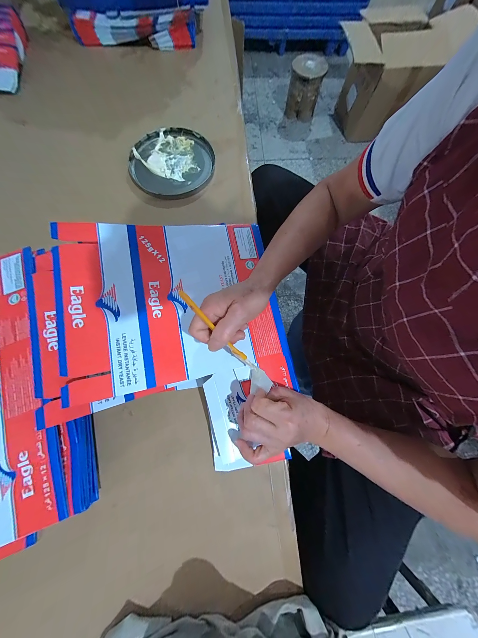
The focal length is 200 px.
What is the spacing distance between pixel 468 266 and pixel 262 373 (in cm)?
21.7

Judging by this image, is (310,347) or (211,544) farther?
(310,347)

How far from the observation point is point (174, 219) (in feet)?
1.29

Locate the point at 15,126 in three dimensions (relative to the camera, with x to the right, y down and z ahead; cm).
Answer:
(-47.1, -40.5, 42.7)

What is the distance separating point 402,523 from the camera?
0.27m

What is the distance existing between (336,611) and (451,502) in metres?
0.19

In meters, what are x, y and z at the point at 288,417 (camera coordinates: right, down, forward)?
(0.054, 0.107, 0.220)

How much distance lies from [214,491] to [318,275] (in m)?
0.42

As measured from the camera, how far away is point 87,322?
256 mm

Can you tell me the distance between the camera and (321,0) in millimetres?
1476

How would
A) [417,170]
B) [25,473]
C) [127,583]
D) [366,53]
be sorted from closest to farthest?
1. [417,170]
2. [25,473]
3. [127,583]
4. [366,53]

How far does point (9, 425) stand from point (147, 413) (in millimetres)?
145

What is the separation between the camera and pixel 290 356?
317mm

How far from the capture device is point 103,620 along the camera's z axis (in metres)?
0.24

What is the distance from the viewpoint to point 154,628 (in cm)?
23.1

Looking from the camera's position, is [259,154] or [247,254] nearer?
[247,254]

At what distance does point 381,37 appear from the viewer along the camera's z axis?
41.90 inches

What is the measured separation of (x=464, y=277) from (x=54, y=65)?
0.93 meters

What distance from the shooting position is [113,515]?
264mm

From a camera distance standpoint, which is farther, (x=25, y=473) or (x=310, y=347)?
(x=310, y=347)

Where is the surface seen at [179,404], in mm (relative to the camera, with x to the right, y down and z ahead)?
(-91, 129, 308)

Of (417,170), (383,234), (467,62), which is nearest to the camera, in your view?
(467,62)

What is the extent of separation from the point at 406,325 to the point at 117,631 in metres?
0.46
